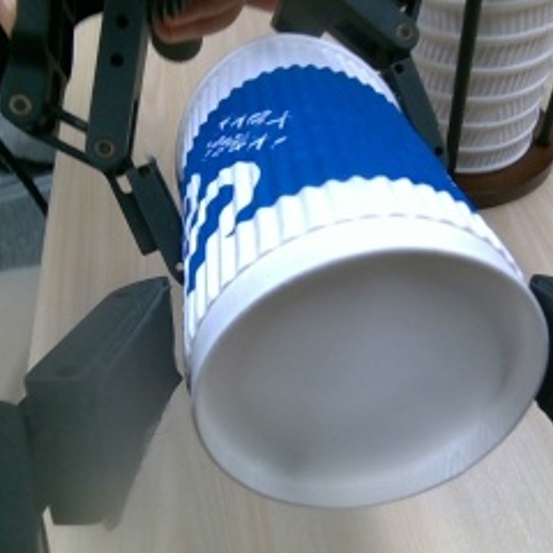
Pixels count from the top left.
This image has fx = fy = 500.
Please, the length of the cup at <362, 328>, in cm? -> 10.1 centimeters.
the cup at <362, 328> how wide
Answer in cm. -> 5.4 centimeters.
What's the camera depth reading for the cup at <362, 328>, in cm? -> 8.1 centimeters.
